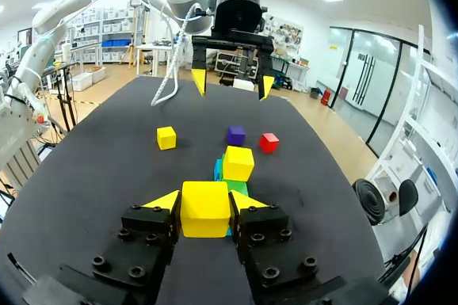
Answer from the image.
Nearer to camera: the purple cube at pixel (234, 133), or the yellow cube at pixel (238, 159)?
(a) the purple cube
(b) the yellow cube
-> b
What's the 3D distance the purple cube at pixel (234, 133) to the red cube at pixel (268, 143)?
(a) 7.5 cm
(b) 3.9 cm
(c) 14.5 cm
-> a
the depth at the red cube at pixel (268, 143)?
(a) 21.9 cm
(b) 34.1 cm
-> b
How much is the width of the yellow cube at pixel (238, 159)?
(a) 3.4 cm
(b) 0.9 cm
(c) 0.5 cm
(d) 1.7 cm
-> a
